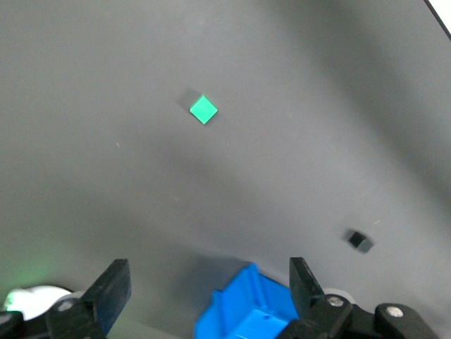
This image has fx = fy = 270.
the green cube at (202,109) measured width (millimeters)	36
